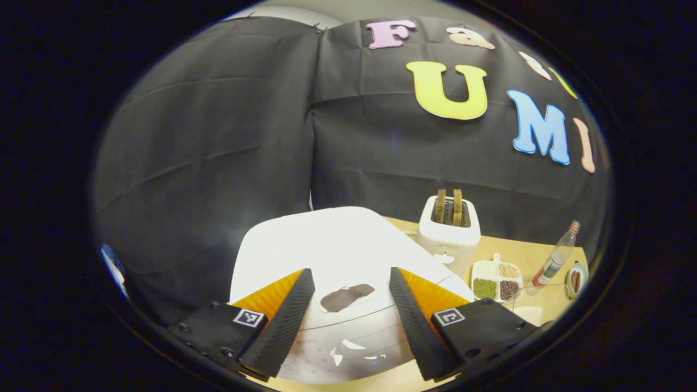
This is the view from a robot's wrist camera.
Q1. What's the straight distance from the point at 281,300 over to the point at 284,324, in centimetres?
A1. About 2.4 centimetres.

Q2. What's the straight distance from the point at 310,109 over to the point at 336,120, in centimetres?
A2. About 13.4 centimetres.

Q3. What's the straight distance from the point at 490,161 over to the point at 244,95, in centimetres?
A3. About 81.8 centimetres.

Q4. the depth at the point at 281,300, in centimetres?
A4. Looks like 9.1 centimetres.

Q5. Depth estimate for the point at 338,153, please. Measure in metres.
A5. I'd say 0.671 metres.

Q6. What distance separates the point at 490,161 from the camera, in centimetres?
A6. Its depth is about 38.6 centimetres.

